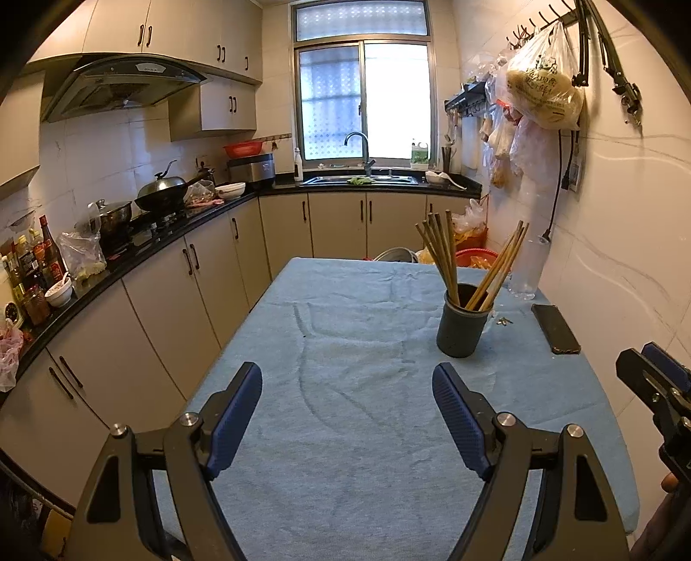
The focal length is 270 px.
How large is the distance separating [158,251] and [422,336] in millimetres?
997

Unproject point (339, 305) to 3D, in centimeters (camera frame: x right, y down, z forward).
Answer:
(-1.3, 1.8, 54.3)

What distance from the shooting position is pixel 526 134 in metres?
0.557

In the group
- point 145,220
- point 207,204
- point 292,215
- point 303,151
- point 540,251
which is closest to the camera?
point 540,251

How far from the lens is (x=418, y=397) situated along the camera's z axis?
34.5 centimetres

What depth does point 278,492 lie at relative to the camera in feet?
0.754

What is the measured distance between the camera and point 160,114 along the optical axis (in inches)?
42.48

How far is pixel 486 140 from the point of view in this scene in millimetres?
1075

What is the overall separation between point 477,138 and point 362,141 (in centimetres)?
92.7

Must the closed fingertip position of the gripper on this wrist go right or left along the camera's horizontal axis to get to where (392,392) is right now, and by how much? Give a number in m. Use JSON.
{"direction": "right", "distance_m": 0.067}

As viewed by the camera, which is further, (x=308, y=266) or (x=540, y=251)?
(x=308, y=266)

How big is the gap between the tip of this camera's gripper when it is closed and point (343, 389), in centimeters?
25.2

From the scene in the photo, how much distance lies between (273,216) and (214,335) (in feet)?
2.834

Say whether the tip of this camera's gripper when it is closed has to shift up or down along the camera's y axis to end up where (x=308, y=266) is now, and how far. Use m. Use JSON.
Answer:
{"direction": "up", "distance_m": 0.116}

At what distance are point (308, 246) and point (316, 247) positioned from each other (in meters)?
0.058

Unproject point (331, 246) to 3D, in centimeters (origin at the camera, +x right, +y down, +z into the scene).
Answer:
(-9.6, -33.3, 172.9)

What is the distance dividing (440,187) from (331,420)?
58.40 inches

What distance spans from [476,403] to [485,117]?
1.576 m

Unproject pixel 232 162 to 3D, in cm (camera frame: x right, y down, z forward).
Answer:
(-74.8, -88.7, 148.2)

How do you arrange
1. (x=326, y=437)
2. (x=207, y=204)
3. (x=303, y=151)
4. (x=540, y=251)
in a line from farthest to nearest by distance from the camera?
1. (x=303, y=151)
2. (x=207, y=204)
3. (x=540, y=251)
4. (x=326, y=437)

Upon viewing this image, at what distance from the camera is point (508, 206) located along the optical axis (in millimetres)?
980

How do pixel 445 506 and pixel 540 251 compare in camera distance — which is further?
pixel 540 251

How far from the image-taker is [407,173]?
1.832 meters

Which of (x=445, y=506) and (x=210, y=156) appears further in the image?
(x=210, y=156)

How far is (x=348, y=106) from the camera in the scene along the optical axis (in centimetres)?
177.4

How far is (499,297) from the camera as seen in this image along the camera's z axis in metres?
0.554

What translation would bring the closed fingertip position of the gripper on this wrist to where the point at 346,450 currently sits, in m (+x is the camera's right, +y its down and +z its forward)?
(0.001, 0.150, 0.150)
